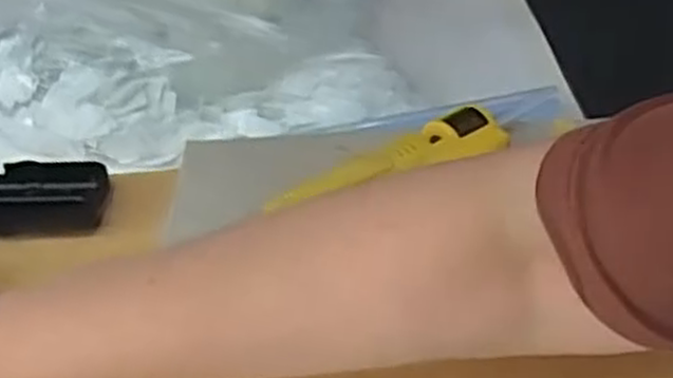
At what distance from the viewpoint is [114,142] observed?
66.5 cm

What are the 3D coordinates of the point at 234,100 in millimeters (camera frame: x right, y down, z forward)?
(-83, -73, 690)

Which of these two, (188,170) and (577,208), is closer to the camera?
(577,208)

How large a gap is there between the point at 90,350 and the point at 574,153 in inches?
7.67

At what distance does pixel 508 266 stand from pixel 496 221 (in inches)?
0.73

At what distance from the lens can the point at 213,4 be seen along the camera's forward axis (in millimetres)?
685

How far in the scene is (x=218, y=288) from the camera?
0.313m

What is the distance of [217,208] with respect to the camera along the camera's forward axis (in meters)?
0.522

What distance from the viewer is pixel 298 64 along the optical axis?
2.291ft

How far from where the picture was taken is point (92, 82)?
2.149 ft

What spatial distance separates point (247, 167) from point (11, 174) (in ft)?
0.475

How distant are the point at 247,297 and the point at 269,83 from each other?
0.415 metres

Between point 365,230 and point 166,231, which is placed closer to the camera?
point 365,230

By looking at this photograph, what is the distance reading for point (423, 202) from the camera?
31.2 cm

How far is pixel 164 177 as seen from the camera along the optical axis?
1.803 ft

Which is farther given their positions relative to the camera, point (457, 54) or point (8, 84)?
point (457, 54)

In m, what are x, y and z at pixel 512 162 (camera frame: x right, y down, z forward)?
(0.071, -0.011, 0.317)

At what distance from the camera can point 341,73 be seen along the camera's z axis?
26.84 inches

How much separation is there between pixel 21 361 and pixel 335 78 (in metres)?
0.410

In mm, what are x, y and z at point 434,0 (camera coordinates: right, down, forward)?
(108, -206, 879)

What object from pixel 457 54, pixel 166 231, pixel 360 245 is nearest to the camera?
pixel 360 245

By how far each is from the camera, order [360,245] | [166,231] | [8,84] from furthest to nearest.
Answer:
[8,84], [166,231], [360,245]

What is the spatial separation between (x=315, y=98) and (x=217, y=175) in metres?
0.153
